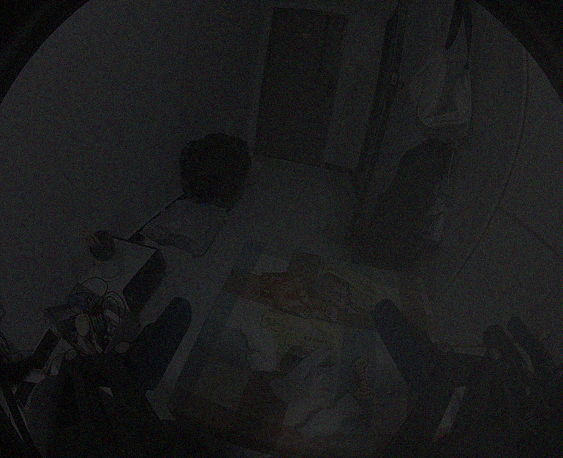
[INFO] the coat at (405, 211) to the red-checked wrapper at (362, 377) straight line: 493 millimeters
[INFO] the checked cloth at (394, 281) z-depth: 452 millimeters
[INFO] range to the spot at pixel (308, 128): 2320 millimeters
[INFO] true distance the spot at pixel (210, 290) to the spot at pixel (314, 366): 709 millimeters
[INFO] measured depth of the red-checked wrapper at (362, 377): 258 millimeters
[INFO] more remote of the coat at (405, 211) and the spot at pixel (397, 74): the spot at pixel (397, 74)
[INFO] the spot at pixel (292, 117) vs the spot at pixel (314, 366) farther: the spot at pixel (292, 117)
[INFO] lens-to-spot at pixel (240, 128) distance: 2119 millimeters
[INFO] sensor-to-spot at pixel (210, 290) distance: 894 millimeters
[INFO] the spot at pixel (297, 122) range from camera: 2304 millimeters
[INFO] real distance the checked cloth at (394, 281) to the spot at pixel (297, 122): 2383 millimeters
